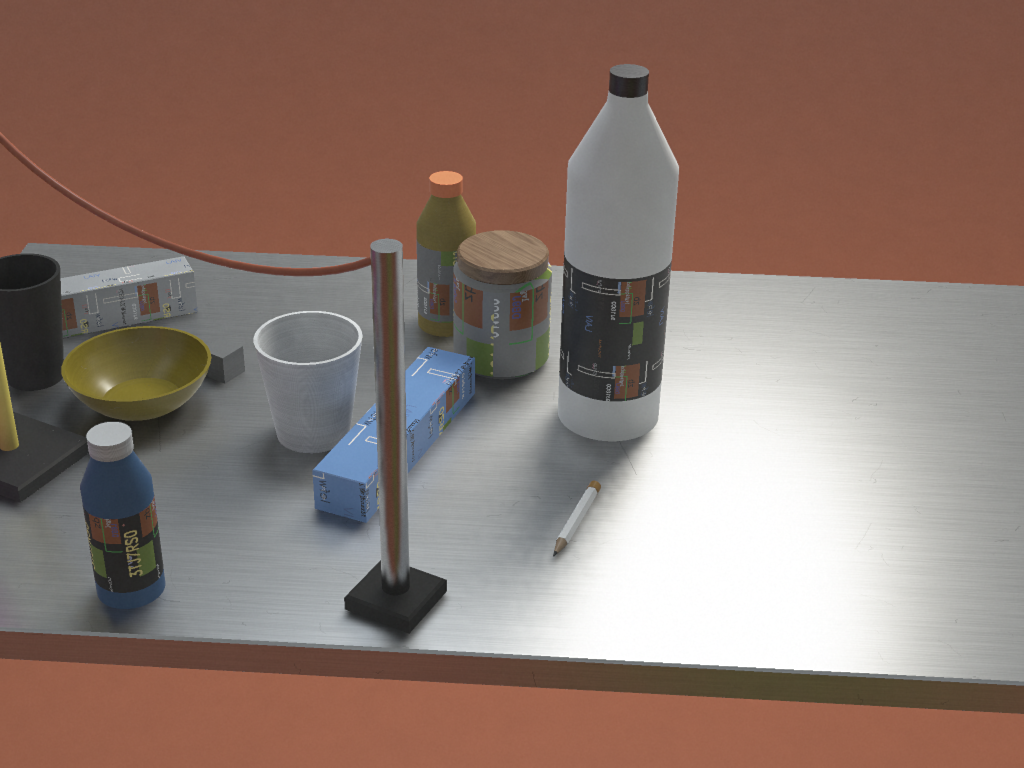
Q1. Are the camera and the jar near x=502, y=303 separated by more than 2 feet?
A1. yes

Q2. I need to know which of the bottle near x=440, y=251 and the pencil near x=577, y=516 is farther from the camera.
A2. the bottle

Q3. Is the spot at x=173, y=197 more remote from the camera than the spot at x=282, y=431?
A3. yes

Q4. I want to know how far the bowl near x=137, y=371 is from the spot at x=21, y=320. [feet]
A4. ~0.4 feet

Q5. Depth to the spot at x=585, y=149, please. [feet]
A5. ~3.9 feet

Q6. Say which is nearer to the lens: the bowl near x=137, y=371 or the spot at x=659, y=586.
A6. the spot at x=659, y=586

